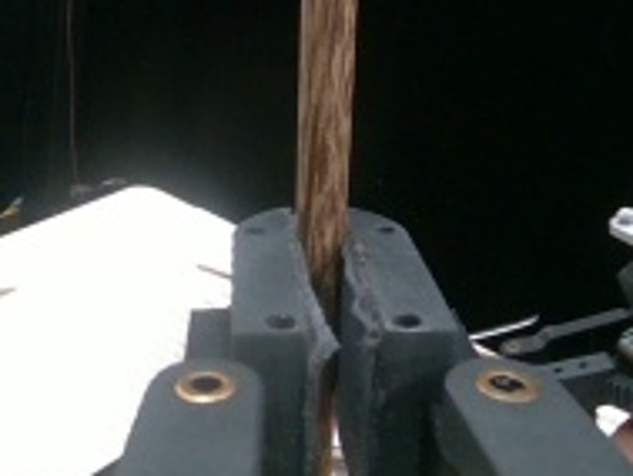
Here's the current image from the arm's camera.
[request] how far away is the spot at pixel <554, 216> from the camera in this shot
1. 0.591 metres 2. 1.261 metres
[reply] 2
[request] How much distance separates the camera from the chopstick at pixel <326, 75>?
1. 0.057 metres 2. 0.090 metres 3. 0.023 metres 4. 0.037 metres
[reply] 2
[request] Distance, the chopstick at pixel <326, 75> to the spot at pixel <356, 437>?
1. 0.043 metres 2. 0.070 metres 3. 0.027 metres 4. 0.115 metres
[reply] 1
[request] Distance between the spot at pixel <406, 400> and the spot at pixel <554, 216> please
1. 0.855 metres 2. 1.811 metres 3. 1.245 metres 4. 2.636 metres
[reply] 3
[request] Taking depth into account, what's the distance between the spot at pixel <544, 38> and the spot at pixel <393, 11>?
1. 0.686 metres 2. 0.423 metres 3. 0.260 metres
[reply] 3
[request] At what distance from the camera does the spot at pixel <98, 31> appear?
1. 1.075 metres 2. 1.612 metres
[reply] 2
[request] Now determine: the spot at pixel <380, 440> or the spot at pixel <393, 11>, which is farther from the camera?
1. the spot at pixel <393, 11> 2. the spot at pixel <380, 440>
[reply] 1
